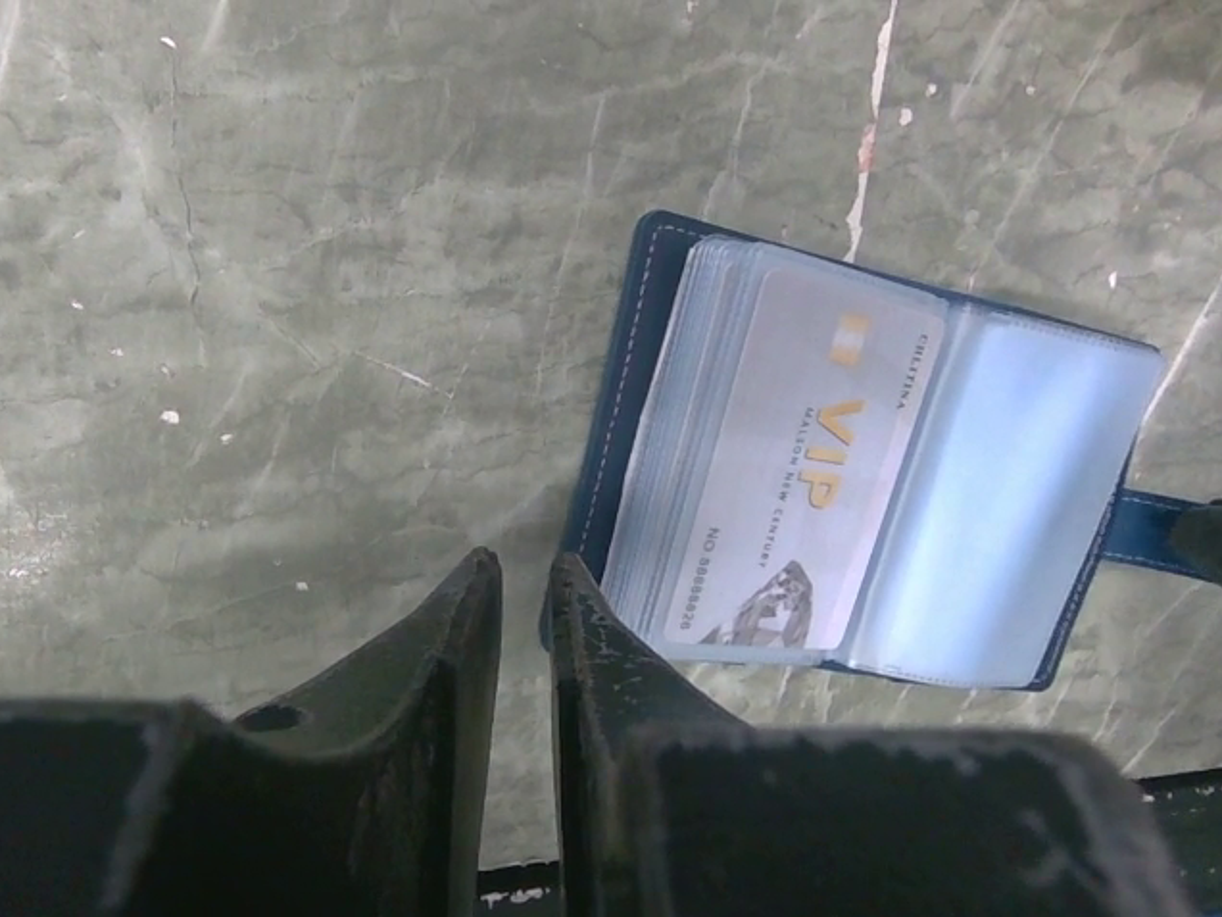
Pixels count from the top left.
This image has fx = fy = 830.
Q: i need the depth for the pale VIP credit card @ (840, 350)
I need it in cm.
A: Its depth is about 18.6 cm.
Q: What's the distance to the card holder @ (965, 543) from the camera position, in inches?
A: Somewhere near 8.2 in.
